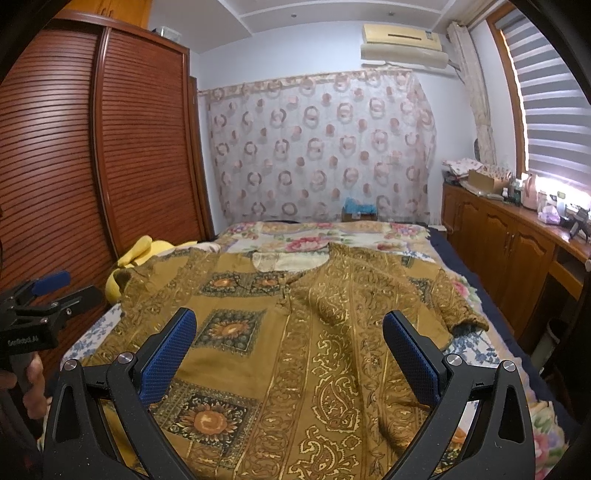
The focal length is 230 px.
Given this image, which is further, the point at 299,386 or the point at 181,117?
the point at 181,117

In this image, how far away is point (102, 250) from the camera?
2.394 ft

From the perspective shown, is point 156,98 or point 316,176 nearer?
point 156,98

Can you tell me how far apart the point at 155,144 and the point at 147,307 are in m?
1.004

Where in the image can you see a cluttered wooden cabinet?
(517, 236)

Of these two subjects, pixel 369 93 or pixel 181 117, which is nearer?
pixel 181 117

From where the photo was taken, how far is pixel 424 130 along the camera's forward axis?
66.65 inches

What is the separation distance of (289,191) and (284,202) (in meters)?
0.133

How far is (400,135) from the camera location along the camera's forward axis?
5.826ft

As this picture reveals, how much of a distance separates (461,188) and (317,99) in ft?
5.021

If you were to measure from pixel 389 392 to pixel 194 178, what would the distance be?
1497 millimetres

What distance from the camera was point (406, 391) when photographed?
0.598 feet

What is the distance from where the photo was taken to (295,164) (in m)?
2.114

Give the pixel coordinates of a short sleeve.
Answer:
[458, 307]

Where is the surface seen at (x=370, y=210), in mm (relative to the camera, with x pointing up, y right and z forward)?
(309, 738, 1995)

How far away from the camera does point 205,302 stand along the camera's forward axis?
38.2 centimetres

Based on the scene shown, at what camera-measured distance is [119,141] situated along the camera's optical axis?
73.0cm

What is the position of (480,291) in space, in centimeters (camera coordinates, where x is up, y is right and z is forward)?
(-20.1, 80.8, 69.9)

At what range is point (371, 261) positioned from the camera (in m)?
0.478
